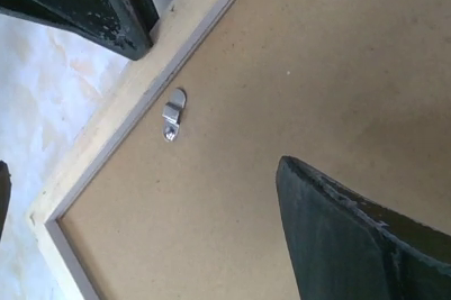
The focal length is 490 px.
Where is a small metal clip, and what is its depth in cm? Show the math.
Position in the image: (177, 102)
Edge pixels: (166, 139), (178, 87)
Size in pixels = √((178 − 166)² + (139 − 87)²) = 53 px
True size ≈ 2.3 cm
Depth = focal length × true size ÷ size in pixels = 490 × 2.3 ÷ 53 = 21.3 cm
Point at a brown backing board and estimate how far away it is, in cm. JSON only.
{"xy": [412, 58], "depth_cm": 14.3}
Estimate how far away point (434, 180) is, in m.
0.141
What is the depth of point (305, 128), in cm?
16.7
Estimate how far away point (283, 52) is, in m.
0.168
